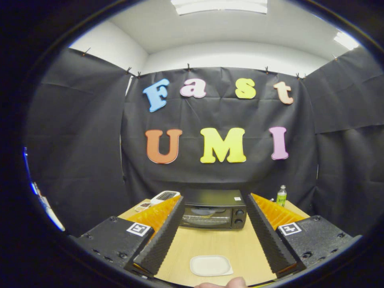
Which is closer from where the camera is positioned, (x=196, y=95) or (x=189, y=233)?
(x=189, y=233)

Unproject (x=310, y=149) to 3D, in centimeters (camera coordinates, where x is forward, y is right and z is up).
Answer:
(79.2, 102.3, -4.1)

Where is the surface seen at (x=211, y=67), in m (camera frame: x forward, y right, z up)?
(1.118, 0.153, 0.911)

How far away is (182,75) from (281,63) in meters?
1.206

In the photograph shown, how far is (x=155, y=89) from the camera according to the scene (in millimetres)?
1178

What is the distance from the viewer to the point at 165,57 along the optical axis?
4.372 ft

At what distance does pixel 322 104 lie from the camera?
2.211ft

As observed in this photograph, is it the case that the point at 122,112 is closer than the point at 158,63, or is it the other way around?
the point at 122,112

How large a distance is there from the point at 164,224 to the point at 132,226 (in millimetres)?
28

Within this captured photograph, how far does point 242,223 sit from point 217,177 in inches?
19.24

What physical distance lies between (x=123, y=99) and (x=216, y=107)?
0.916 metres

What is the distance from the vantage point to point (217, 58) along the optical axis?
3.830 feet

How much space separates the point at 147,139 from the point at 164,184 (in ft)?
1.483

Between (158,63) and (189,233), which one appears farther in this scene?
(158,63)

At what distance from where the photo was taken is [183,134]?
104.7cm

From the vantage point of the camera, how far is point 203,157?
38.54 inches

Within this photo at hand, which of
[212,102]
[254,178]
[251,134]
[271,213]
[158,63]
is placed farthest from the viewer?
[158,63]

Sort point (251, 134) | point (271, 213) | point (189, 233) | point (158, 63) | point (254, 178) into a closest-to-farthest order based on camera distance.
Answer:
point (271, 213) → point (189, 233) → point (254, 178) → point (251, 134) → point (158, 63)

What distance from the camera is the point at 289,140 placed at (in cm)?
86.3

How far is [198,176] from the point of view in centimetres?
94.6

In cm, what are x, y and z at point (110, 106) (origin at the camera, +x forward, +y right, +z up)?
(97.7, -76.5, 39.2)

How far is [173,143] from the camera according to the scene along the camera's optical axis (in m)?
1.038

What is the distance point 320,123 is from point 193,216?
4.286 feet
